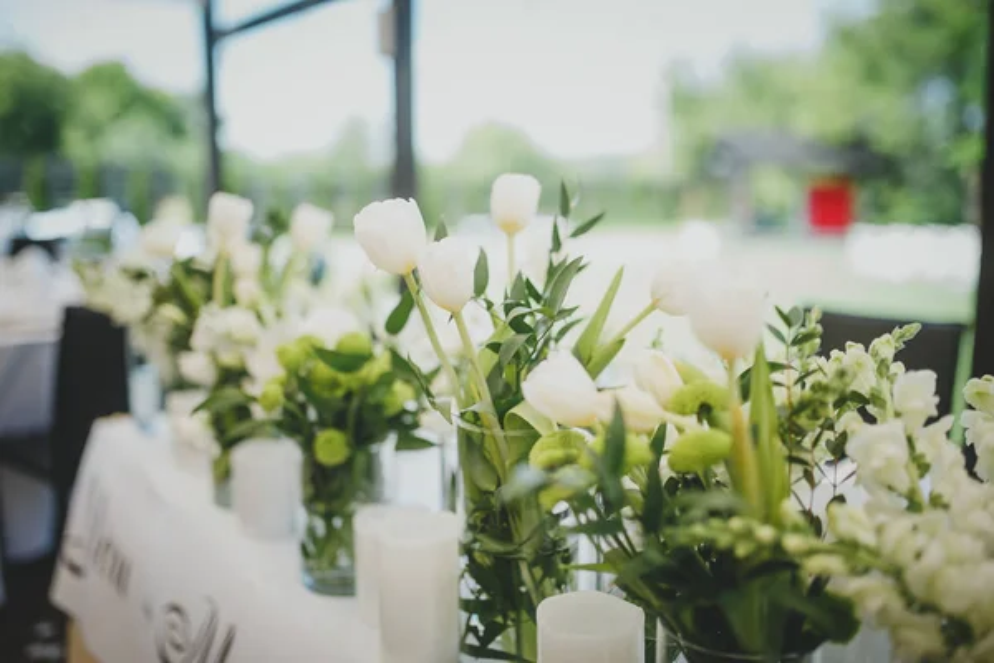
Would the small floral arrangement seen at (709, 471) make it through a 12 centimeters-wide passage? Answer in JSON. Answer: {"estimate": false}
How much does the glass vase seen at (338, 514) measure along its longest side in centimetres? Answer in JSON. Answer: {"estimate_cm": 14.6}
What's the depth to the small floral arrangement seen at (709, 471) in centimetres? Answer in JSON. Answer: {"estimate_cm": 90.1}
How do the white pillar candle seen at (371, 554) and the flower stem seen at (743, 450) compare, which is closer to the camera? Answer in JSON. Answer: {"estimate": "flower stem"}
